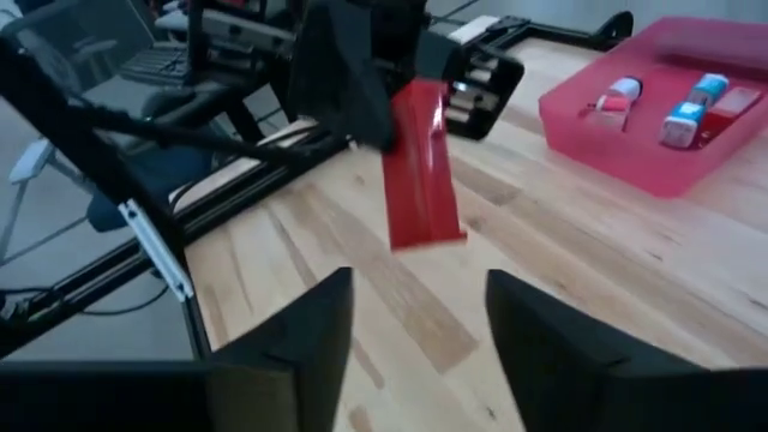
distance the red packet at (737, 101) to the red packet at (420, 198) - 466 millimeters
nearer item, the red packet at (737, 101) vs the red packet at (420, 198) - the red packet at (420, 198)
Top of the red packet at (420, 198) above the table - 275 millimeters
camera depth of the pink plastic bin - 552 millimeters
